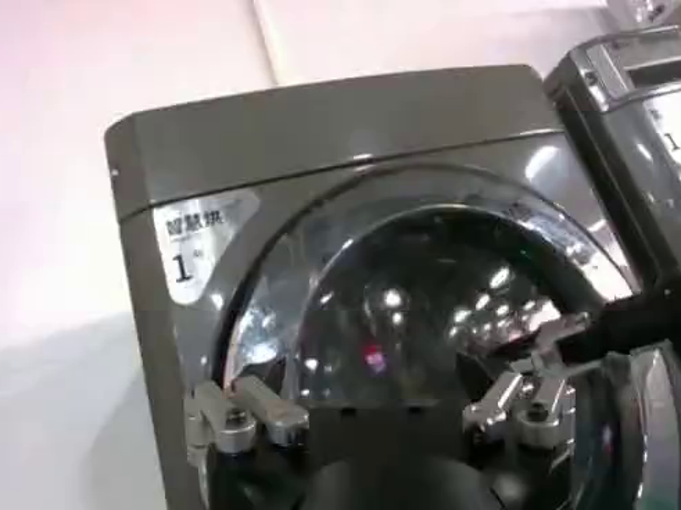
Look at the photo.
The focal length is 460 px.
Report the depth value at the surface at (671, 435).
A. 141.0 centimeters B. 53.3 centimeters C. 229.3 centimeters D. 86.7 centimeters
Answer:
B.
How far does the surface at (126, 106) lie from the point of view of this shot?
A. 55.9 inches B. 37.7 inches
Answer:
A.
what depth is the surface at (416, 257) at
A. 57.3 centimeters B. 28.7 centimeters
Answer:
A.
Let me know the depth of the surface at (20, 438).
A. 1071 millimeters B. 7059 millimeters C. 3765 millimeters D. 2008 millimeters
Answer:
A.
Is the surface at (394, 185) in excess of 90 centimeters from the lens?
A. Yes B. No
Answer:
B.
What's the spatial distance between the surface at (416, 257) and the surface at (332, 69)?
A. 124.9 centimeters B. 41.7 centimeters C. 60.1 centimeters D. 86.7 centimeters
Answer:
A.
